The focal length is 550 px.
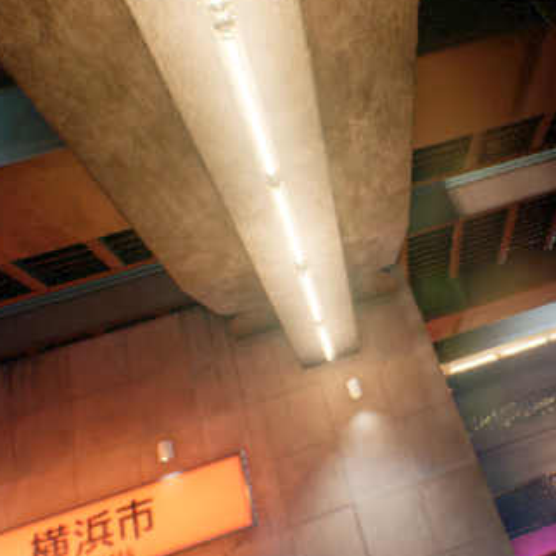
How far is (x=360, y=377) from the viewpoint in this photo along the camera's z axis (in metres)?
13.8

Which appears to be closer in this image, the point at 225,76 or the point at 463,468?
the point at 225,76

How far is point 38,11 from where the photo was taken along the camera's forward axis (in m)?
5.57

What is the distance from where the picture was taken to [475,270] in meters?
18.1

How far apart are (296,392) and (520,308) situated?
9740 mm

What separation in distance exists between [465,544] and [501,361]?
2955 centimetres

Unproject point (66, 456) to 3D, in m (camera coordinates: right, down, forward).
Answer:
(-4.84, 4.23, 14.40)

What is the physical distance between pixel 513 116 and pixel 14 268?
417 inches

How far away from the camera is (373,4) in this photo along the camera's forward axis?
238 inches

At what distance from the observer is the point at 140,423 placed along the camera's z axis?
14387mm

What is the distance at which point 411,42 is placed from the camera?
21.6 feet

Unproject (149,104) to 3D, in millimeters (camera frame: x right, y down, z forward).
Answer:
(-1426, -2028, 6746)

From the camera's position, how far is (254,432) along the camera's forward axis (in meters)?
13.7

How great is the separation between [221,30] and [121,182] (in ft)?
10.3

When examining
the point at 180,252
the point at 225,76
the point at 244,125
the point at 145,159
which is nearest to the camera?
the point at 225,76

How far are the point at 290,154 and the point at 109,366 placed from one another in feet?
32.9

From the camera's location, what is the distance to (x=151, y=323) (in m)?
15.6

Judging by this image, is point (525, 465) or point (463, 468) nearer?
point (463, 468)

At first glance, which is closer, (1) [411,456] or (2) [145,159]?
(2) [145,159]

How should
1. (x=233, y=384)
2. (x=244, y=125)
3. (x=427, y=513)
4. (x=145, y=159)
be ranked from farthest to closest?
(x=233, y=384) → (x=427, y=513) → (x=145, y=159) → (x=244, y=125)

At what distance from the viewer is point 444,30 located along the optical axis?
26.6 ft

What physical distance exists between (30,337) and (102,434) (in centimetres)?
361

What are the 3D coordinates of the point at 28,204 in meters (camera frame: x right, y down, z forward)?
(-3.62, -1.12, 9.08)
